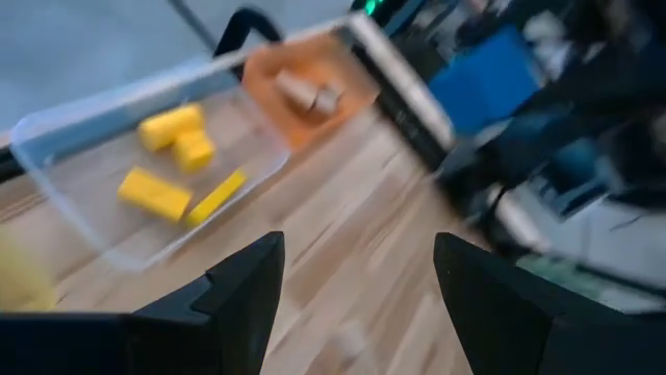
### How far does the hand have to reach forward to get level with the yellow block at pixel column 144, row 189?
8 in

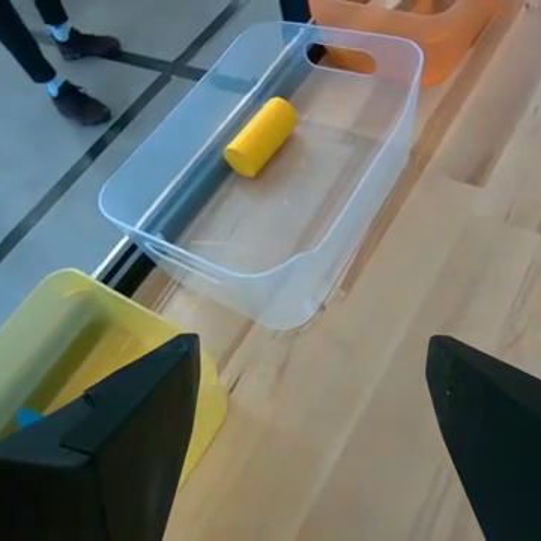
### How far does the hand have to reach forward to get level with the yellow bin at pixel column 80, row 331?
8 in

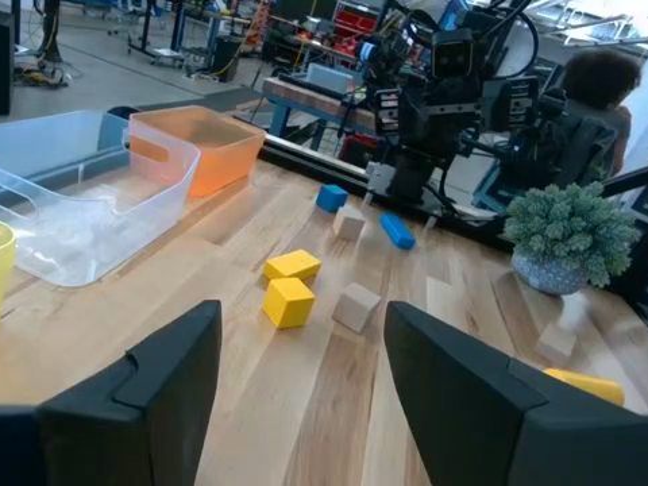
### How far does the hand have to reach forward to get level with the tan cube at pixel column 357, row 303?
10 in

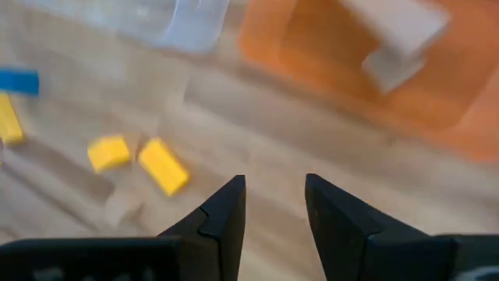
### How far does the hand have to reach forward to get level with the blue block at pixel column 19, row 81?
10 in

